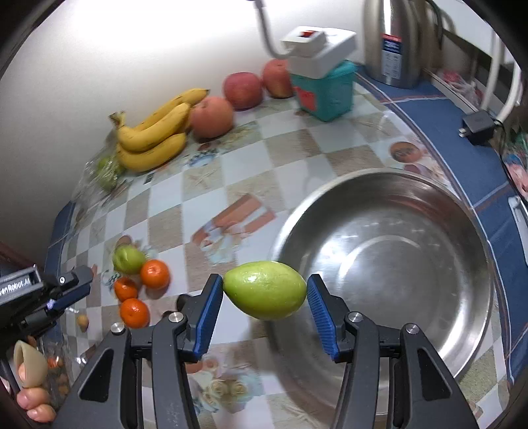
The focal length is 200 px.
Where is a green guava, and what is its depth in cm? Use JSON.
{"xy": [266, 289], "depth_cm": 11.1}
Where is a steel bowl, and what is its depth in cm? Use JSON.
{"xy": [379, 264], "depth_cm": 17.0}
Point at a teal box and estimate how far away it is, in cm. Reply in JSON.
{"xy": [325, 96], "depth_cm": 22.0}
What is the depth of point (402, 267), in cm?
16.1
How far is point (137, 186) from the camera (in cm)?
32.1
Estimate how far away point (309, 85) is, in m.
0.217
